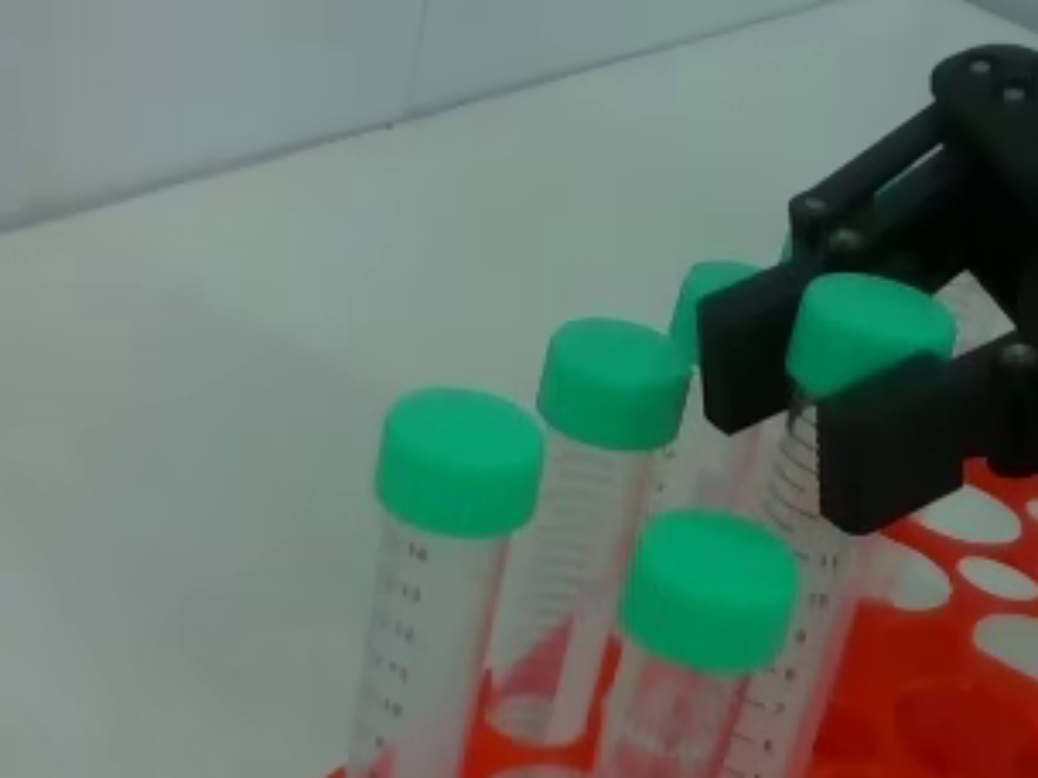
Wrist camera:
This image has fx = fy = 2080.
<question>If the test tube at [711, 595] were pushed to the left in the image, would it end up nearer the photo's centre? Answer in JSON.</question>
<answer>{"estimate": "yes"}</answer>
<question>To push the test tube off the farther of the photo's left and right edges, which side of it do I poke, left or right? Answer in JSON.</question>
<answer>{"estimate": "right"}</answer>
